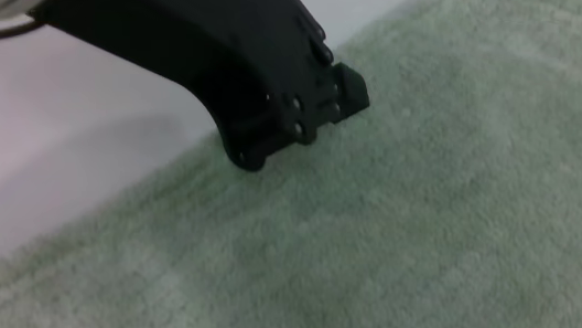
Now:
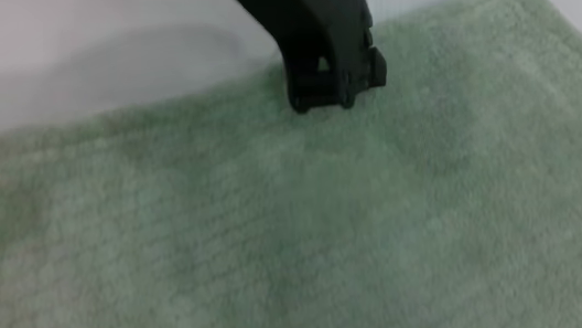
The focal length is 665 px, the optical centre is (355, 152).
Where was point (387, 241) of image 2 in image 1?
[394, 318]
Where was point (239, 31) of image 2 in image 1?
[165, 110]
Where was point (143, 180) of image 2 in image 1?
out of view
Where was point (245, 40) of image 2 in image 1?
[173, 119]
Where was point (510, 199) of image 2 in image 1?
[546, 216]
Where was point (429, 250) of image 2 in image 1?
[453, 315]
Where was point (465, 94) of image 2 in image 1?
[454, 103]
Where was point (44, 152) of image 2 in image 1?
out of view
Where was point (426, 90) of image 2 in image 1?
[403, 112]
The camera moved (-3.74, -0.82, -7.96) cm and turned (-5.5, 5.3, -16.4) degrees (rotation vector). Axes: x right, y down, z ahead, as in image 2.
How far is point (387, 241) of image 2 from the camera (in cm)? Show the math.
Same point in image 1: (394, 318)
Lens distortion: small
With the camera's turn undone = (394, 318) rotated by (5.5, -5.3, 16.4) degrees = (294, 248)
Shift in x = 294 − 387 = -93 px
Pixels from centre = 294 − 355 = -61 px
Depth = (focal length × move right − pixels from centre × move ahead) / shift = (665 × (-3.74) − (-61) × (-7.96)) / (-93) = (-2487.1 − 485.56) / (-93) = -2972.66 / (-93) = 32.0 cm
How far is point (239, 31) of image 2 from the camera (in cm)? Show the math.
Same point in image 1: (165, 110)
Lens distortion: small
With the camera's turn undone = (165, 110) rotated by (5.5, -5.3, 16.4) degrees = (124, -20)
Shift in x = 124 − 239 = -115 px
Pixels from centre = 124 − 355 = -231 px
Depth = (focal length × move right − pixels from centre × move ahead) / shift = (665 × (-3.74) − (-231) × (-7.96)) / (-115) = (-2487.1 − 1838.76) / (-115) = -4325.86 / (-115) = 37.6 cm
